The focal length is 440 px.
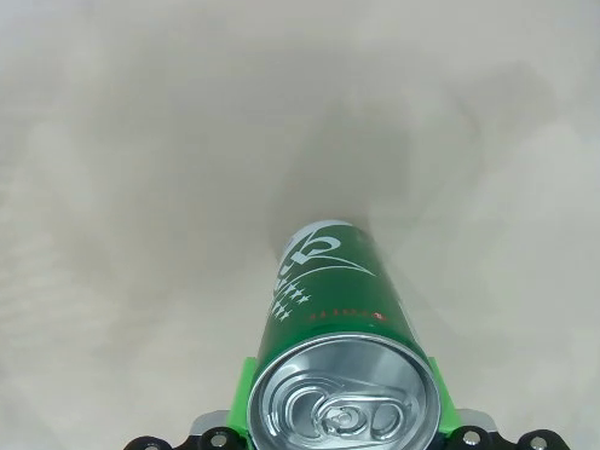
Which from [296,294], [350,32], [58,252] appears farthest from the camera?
[58,252]

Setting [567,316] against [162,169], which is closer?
[162,169]

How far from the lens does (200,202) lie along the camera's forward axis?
226 millimetres

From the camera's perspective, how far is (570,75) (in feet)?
0.70

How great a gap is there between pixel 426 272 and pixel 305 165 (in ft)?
0.29

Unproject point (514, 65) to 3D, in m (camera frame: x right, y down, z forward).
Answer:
(0.118, -0.090, 0.213)

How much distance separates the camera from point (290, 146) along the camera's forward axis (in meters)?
0.22

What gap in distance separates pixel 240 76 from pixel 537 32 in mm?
169

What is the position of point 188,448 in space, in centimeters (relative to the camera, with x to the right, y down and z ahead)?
(-2.8, 5.6, 9.8)

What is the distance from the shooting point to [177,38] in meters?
0.21

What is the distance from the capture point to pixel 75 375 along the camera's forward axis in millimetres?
246

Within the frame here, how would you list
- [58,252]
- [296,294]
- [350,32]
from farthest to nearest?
1. [58,252]
2. [350,32]
3. [296,294]

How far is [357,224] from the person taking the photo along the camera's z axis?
0.23m

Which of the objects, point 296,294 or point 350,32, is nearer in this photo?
point 296,294

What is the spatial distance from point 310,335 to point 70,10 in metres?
0.22

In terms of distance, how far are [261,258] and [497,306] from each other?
0.466 feet

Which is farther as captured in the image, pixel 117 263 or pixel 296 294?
pixel 117 263

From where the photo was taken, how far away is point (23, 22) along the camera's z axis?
202mm

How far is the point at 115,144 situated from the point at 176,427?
0.18m

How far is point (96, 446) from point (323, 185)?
23.7 cm

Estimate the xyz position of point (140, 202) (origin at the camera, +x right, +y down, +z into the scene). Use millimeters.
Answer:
(-85, -13, 225)

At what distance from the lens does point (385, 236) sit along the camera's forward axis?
0.759ft

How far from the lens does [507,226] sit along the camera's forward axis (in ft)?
0.76
